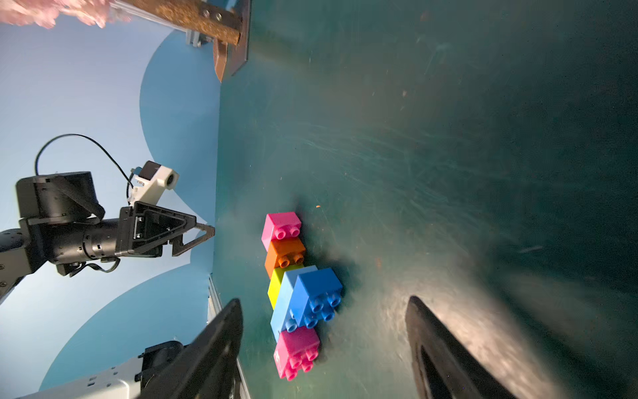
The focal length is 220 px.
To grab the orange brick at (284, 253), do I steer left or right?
Left.
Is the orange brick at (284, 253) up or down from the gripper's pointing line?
Down.
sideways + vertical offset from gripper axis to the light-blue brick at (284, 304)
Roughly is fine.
Left by 3 cm / down by 7 cm.
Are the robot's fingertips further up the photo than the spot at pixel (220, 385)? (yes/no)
Yes.
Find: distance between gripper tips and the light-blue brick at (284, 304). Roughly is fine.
10 cm.
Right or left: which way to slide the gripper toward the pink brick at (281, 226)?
Left.
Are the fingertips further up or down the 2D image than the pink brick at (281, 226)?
Down.
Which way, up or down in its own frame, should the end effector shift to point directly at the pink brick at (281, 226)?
Down.
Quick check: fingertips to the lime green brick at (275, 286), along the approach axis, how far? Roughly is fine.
8 cm.
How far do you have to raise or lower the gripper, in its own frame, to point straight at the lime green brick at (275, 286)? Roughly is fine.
Down by 7 cm.
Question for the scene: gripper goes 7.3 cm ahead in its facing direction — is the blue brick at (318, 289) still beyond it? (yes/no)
No.
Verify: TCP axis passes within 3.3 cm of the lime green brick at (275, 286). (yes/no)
No.
